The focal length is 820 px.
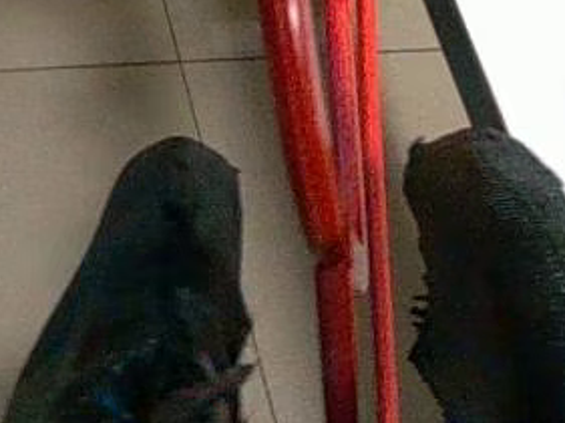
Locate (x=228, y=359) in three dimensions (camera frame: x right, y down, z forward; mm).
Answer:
(-5, 13, 72)

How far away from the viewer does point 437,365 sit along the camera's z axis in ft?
0.275

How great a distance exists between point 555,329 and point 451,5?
0.838 ft

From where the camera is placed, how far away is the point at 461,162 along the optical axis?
92mm

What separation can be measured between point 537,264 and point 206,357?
2.9 centimetres

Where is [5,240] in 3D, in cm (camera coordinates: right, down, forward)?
(-28.5, 2.8, 83.6)

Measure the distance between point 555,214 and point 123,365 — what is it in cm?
4.1

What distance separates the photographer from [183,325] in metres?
0.068

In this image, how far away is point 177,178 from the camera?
0.287ft

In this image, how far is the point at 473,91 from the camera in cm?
30.5

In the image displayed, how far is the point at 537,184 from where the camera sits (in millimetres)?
83

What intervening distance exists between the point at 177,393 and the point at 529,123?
10.12 inches

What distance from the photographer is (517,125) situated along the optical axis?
0.294m

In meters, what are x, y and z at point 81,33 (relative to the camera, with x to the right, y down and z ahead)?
(-0.235, -0.208, 0.924)

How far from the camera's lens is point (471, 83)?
0.304 meters

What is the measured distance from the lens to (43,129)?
87.9 cm
